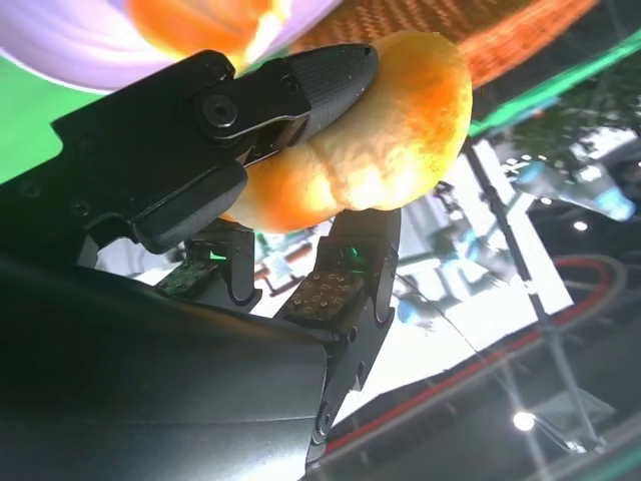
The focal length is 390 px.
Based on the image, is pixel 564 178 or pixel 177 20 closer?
pixel 177 20

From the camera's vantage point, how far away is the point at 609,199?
1.127m

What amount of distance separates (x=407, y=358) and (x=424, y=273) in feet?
1.698

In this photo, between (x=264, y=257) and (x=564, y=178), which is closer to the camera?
(x=264, y=257)

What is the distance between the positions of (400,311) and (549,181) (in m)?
0.795

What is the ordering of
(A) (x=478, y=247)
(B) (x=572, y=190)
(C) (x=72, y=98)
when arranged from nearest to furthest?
(C) (x=72, y=98)
(B) (x=572, y=190)
(A) (x=478, y=247)

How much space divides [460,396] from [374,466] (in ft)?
3.645

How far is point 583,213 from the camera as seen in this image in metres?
5.370

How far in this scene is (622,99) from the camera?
348.7 cm

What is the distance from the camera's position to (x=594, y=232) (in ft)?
17.675

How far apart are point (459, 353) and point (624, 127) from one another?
3.030m

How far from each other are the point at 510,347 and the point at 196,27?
4.336 metres

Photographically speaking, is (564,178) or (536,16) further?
(564,178)

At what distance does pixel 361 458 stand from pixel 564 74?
158.04 inches

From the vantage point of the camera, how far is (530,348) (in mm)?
3845

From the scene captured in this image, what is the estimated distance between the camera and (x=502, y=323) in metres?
1.985

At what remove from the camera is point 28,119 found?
0.236 m

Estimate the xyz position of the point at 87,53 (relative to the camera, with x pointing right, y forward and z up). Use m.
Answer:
(-0.122, 0.197, 0.095)

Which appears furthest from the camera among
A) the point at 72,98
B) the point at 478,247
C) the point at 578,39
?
the point at 478,247

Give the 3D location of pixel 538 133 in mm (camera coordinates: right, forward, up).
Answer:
(2128, 3859, 1057)

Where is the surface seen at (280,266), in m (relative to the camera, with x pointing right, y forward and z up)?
(-0.105, 0.919, -0.062)

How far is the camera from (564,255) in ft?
18.073

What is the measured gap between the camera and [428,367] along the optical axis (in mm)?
2022
